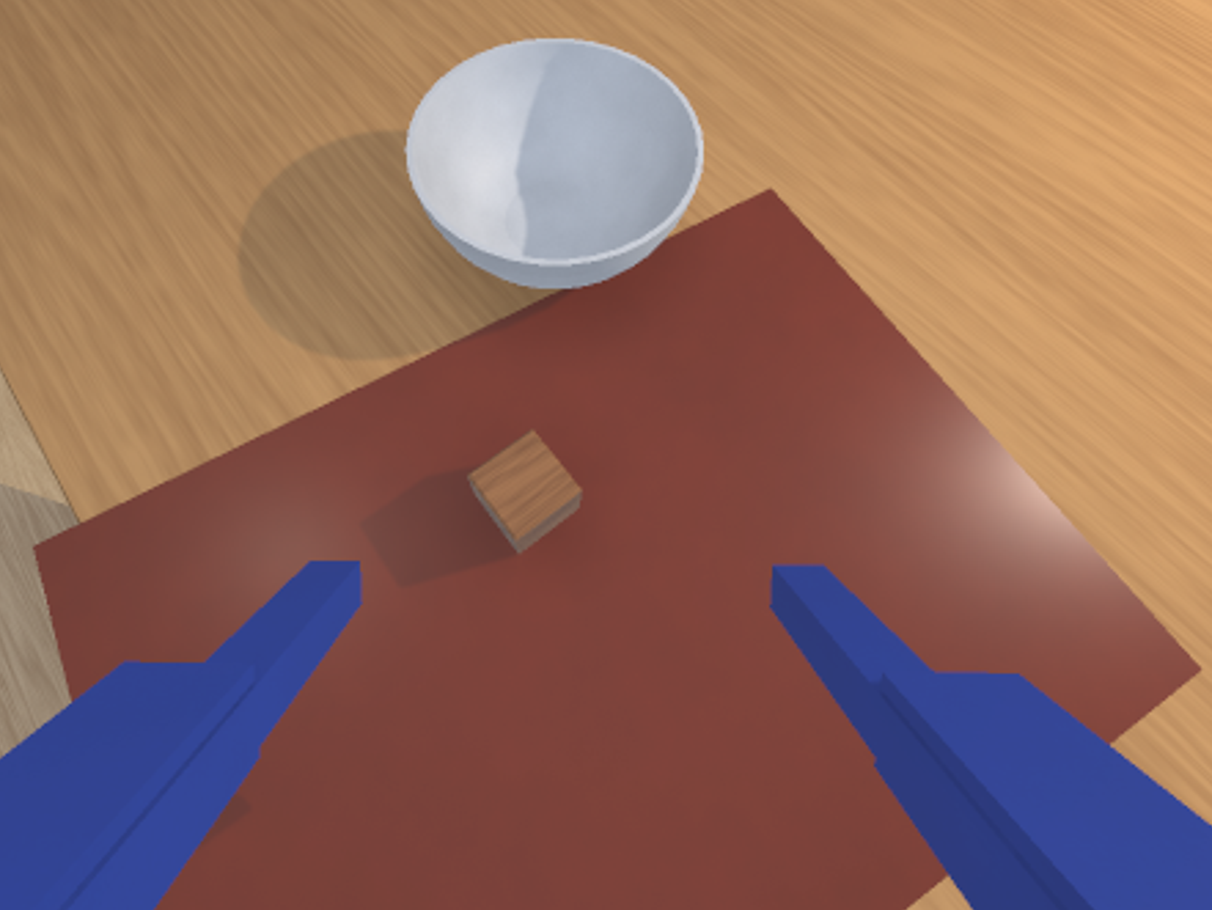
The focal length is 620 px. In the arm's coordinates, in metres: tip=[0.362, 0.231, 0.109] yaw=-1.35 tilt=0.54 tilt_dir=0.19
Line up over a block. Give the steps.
Block: pixel (526, 490)
Where the gripper would land: (559, 615)
Offset right in the picture ≈ -0.014 m
Offset up in the picture ≈ 0.047 m
Picture right, in the arm's axes = (cos(yaw), sin(yaw)) = (cos(-1.35), sin(-1.35)) = (0.219, -0.976)
Picture up, in the arm's axes = (-sin(yaw), cos(yaw)) = (0.976, 0.219)
Move = offset right · picture right + offset up · picture up = -0.014 · (0.219, -0.976) + 0.047 · (0.976, 0.219) = (0.043, 0.024) m
Goal = tip + move = (0.362, 0.231) + (0.043, 0.024) = (0.405, 0.255) m
Length of the move = √(0.043² + 0.024²) = 0.049 m
Lined up before moving (within 0.02 m)? 0.049 ≥ 0.02, so no
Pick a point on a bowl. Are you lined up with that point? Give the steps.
Bowl: pixel (553, 160)
Where the gripper would land: (559, 615)
Offset right in the picture ≈ -0.006 m
Offset up in the picture ≈ 0.252 m
Picture right, in the arm's axes = (cos(yaw), sin(yaw)) = (cos(-1.35), sin(-1.35)) = (0.219, -0.976)
Picture up, in the arm's axes = (-sin(yaw), cos(yaw)) = (0.976, 0.219)
Move = offset right · picture right + offset up · picture up = -0.006 · (0.219, -0.976) + 0.252 · (0.976, 0.219) = (0.245, 0.061) m
Goal = tip + move = (0.362, 0.231) + (0.245, 0.061) = (0.607, 0.292) m
Length of the move = √(0.245² + 0.061²) = 0.252 m
Lined up (within 0.02 m)? 0.252 ≥ 0.02, so no
